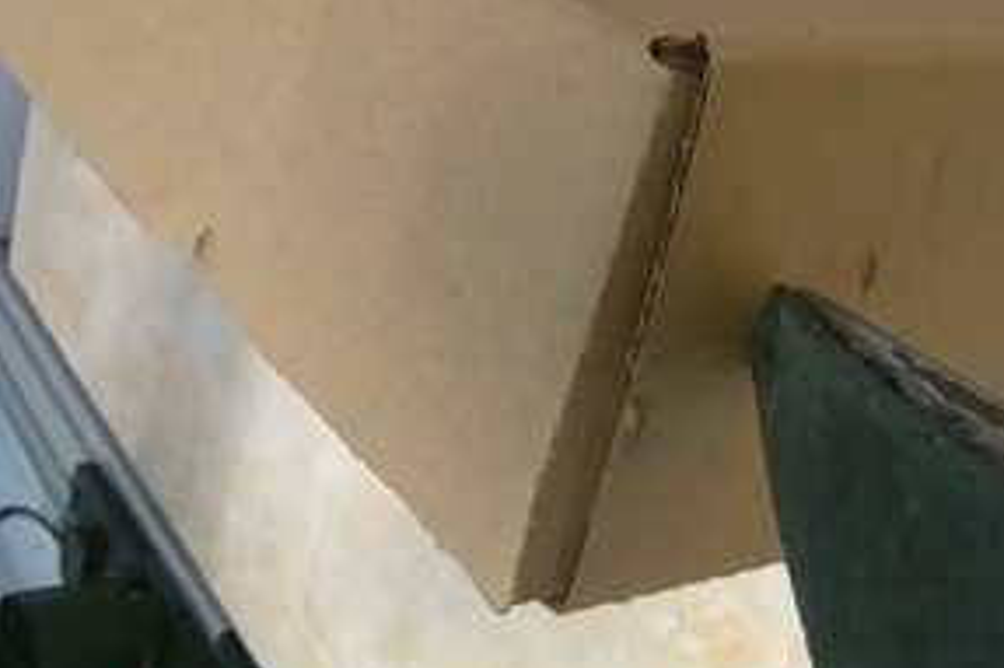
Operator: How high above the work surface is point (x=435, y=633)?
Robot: 0.000 m
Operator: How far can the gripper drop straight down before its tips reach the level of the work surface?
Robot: 0.202 m
